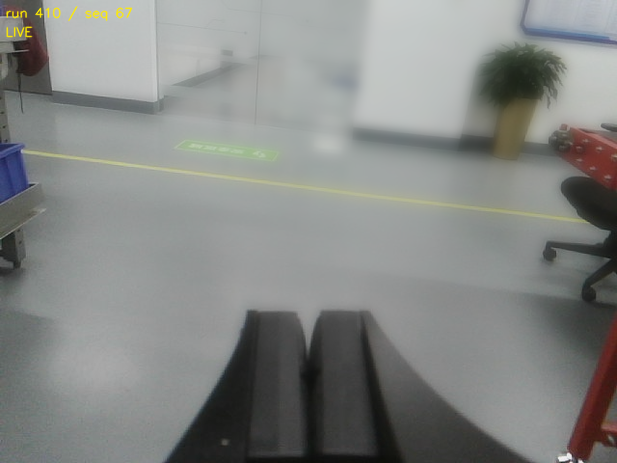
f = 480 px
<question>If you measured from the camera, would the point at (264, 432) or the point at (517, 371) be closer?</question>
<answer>the point at (264, 432)</answer>
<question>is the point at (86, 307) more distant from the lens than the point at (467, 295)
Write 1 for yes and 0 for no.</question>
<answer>0</answer>
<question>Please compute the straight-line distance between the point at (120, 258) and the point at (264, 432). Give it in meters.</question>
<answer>2.01m</answer>
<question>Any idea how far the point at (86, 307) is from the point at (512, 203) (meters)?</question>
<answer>2.50m</answer>
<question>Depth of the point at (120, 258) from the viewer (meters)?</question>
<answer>1.94m</answer>
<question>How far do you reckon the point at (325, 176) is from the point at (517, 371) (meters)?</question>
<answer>1.91m</answer>
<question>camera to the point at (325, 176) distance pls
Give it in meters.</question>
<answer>3.20m</answer>
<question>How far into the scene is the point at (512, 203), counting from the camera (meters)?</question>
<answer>3.03m</answer>
